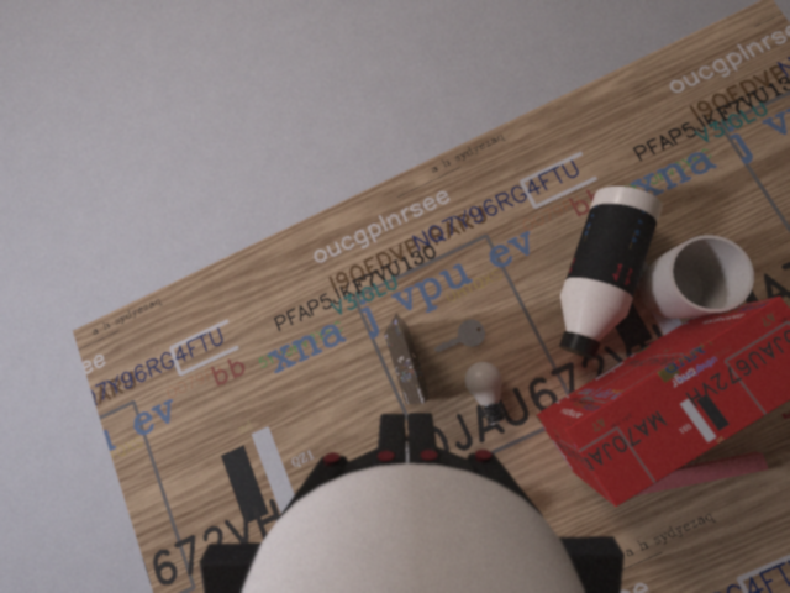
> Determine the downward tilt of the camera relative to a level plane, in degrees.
79 deg.
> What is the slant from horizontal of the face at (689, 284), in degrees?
0 deg.
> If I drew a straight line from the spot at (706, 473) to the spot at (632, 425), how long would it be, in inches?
5 inches.
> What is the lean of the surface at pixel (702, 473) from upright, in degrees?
89 deg.
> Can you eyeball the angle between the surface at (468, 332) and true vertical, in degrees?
90 deg.
